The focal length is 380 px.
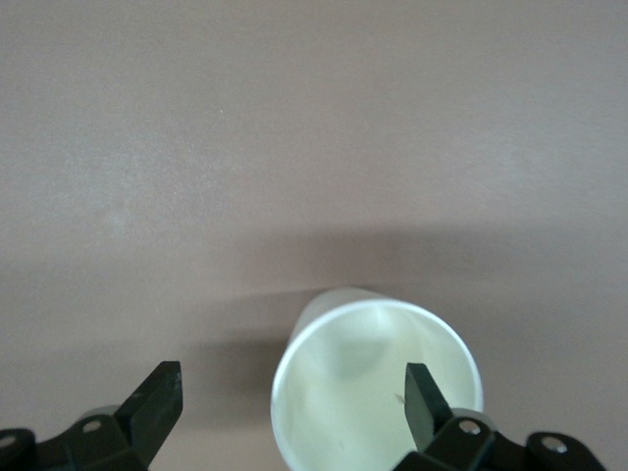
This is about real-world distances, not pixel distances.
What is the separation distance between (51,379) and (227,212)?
131mm

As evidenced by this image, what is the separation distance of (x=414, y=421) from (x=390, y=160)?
135 mm

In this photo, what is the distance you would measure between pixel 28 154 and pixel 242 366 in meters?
0.159

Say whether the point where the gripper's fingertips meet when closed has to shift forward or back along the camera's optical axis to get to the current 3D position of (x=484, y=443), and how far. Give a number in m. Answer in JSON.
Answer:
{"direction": "back", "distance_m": 0.067}

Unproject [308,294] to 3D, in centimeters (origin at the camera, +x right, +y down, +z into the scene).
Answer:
(-0.5, 3.1, 21.4)

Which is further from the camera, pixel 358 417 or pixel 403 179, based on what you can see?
pixel 403 179

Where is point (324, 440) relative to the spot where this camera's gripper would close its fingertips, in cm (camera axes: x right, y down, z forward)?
(1.4, 2.7, 0.4)

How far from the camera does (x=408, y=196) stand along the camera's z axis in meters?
0.216

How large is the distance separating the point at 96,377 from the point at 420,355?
6.90 inches

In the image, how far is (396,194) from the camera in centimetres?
21.5

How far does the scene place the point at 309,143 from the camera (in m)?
0.209

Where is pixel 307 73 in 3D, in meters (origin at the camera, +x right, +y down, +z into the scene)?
(-0.005, -0.091, 0.207)

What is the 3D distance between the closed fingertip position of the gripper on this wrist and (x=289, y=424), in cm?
1.7

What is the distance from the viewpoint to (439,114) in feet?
0.704

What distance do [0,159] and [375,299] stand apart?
20.3 centimetres

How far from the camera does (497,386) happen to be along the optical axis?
0.742 feet

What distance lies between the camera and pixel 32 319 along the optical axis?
201 mm

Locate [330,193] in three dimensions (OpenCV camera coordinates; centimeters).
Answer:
(0.7, -2.6, 21.2)

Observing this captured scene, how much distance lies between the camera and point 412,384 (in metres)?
0.136

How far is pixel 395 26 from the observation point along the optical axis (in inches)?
8.26

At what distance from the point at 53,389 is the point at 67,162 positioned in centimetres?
12.2

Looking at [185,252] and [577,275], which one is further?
[577,275]

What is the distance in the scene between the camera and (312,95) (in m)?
0.208

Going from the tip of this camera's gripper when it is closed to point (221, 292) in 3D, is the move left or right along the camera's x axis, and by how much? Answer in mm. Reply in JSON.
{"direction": "left", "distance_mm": 42}

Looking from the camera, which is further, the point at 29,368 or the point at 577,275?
the point at 577,275
